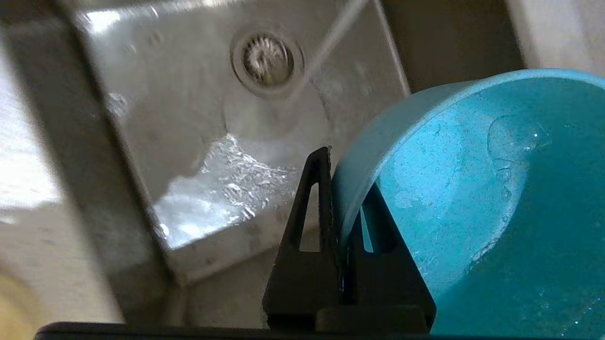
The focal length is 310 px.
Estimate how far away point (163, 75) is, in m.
0.41
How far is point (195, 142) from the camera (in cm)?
41.7
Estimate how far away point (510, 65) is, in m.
0.39
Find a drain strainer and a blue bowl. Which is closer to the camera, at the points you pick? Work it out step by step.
Drain strainer: pixel (265, 53), depth ≈ 46.6 cm
Blue bowl: pixel (479, 155), depth ≈ 14.8 cm
Depths: 14.8 < 46.6
Answer: blue bowl
